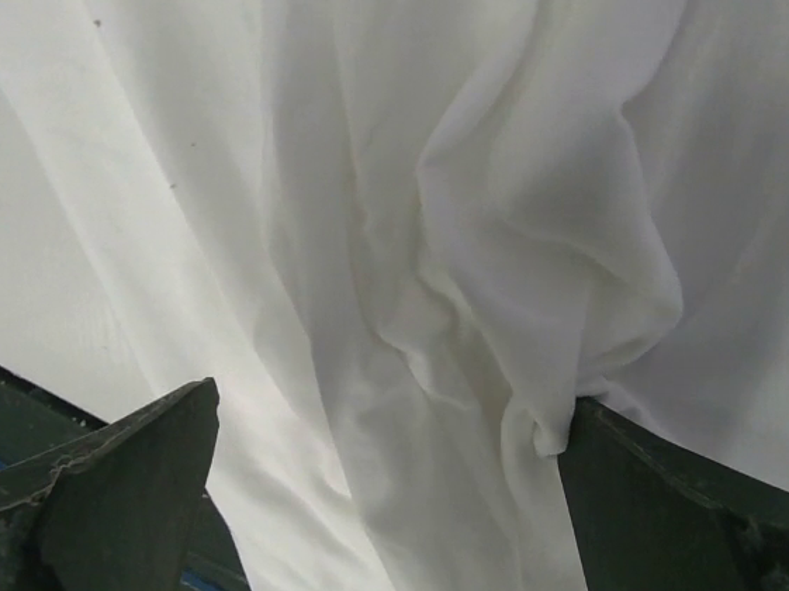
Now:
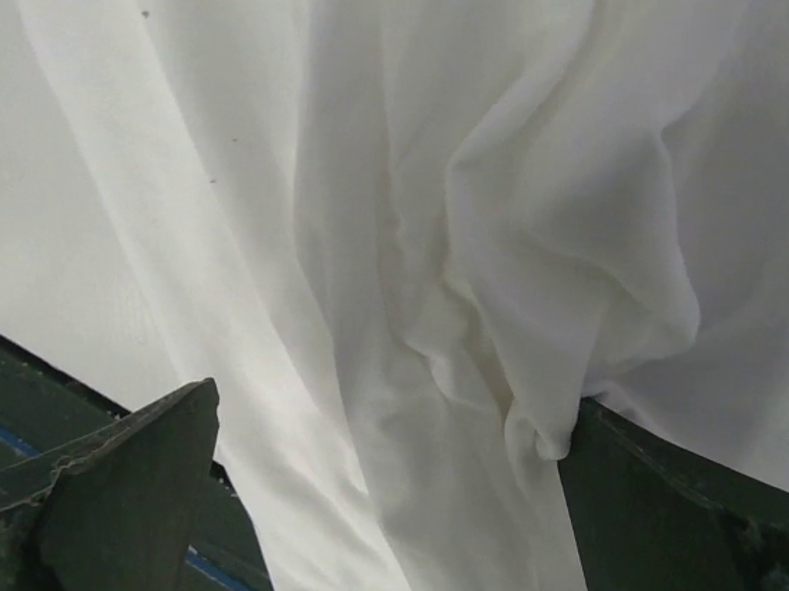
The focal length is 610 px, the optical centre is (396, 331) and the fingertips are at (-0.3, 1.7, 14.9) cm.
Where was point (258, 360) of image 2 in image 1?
[229, 367]
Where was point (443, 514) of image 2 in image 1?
[424, 509]
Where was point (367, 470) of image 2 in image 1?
[348, 469]
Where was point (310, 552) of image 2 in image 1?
[287, 556]
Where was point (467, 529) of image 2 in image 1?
[448, 524]
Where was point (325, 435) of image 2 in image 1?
[302, 438]
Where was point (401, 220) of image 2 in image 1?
[368, 215]
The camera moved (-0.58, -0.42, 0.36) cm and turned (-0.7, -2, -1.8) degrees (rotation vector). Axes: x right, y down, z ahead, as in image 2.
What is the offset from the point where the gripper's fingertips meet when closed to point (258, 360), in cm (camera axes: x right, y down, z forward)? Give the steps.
Same point in image 1: (229, 367)
Lens distortion: small
Without the rotation = (229, 367) rotated by (0.7, 2, 1.8) degrees = (251, 354)
Disparity in x = 251 - 258 = -7 px, too small to triangulate
Depth by eye ~ 19.2 cm
Right of the camera = (x - centre x) * depth / focal length = (258 - 396) * 19.2 / 610 = -4.3 cm
Down from the camera = (y - centre y) * depth / focal length = (360 - 331) * 19.2 / 610 = 0.9 cm
Offset = (right, down, depth) - fingertips = (-4.3, 0.9, 19.2) - (-0.3, 1.7, 14.9) = (-4.0, -0.8, 4.3) cm
Between the fingers? no
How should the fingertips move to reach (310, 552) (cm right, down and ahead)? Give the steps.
Same point in image 1: (287, 556)
Lens distortion: small
Without the rotation = (287, 556) rotated by (0.7, 2, 1.8) degrees = (302, 543)
Disparity in y = 543 - 552 = -9 px, too small to triangulate
Depth by eye ~ 21.7 cm
Right of the camera = (x - centre x) * depth / focal length = (310 - 396) * 21.7 / 610 = -3.1 cm
Down from the camera = (y - centre y) * depth / focal length = (552 - 331) * 21.7 / 610 = 7.9 cm
Offset = (right, down, depth) - fingertips = (-3.1, 7.9, 21.7) - (-0.3, 1.7, 14.9) = (-2.8, 6.2, 6.8) cm
Between the fingers? no
